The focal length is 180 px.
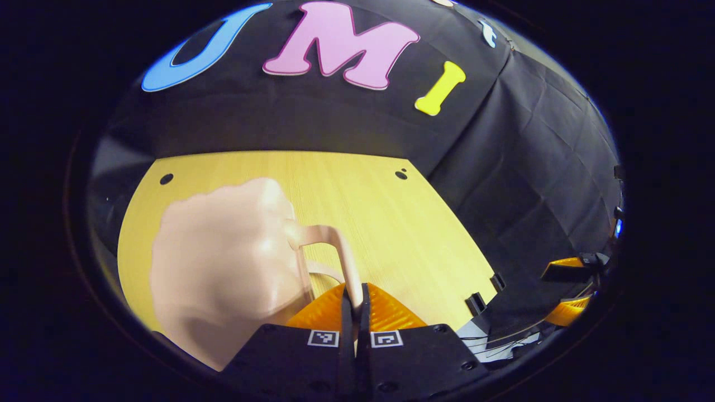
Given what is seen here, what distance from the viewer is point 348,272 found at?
0.122 meters

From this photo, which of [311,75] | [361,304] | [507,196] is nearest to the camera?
[361,304]

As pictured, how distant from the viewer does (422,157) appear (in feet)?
2.504

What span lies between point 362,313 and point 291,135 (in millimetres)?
524

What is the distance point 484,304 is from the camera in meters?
0.313

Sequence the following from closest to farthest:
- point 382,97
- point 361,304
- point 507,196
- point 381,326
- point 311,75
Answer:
point 381,326, point 361,304, point 311,75, point 382,97, point 507,196

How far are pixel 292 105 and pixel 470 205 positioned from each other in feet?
2.885

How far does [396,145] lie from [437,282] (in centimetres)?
55.7

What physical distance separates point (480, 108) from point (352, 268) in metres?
0.921

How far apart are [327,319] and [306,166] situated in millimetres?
546

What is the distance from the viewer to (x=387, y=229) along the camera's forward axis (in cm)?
48.4

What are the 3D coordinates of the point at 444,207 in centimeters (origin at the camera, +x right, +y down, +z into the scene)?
(35.0, 1.3, 64.8)

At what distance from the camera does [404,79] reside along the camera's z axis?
392 mm

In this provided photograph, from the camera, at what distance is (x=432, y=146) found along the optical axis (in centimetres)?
71.1

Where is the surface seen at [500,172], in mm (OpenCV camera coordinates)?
(669, -167, 620)

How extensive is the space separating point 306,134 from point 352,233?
0.351 meters

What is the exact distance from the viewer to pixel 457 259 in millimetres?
471

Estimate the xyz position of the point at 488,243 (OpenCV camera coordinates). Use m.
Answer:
(0.762, 0.253, 0.806)

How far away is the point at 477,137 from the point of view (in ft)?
2.147

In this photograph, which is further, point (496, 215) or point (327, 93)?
point (496, 215)

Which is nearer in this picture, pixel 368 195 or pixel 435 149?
pixel 368 195

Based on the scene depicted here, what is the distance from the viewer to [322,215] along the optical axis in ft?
1.479
